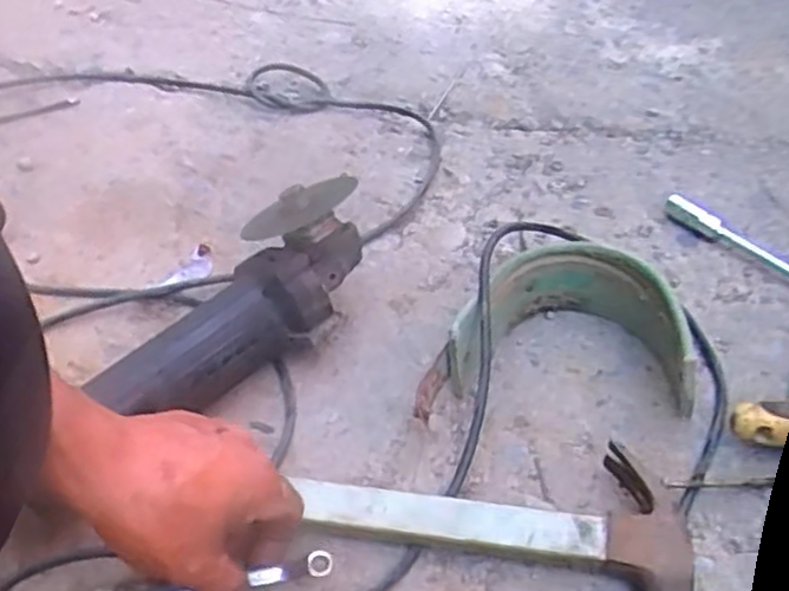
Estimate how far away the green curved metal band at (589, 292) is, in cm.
57.6
